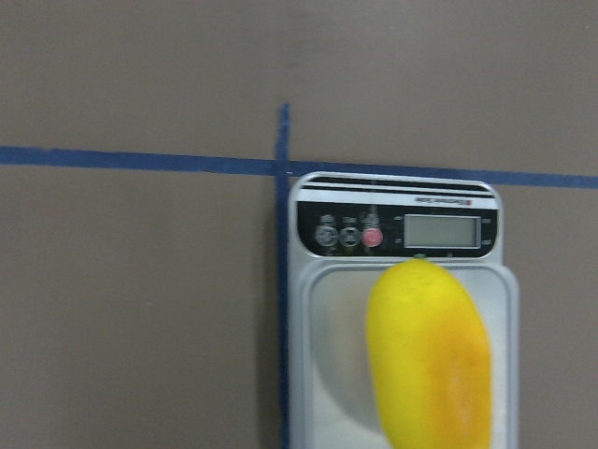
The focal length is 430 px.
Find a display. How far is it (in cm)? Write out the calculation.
Location: (441, 231)
Endpoints: (442, 215), (442, 248)
Size in the image = 248 - 215 = 33 px
Physical size ≈ 2.2 cm
Depth = focal length * physical size / size in the image = 430 * 2.2 / 33 = 28.7 cm
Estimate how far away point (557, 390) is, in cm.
33.7
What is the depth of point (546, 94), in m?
0.33
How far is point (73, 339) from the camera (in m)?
0.25
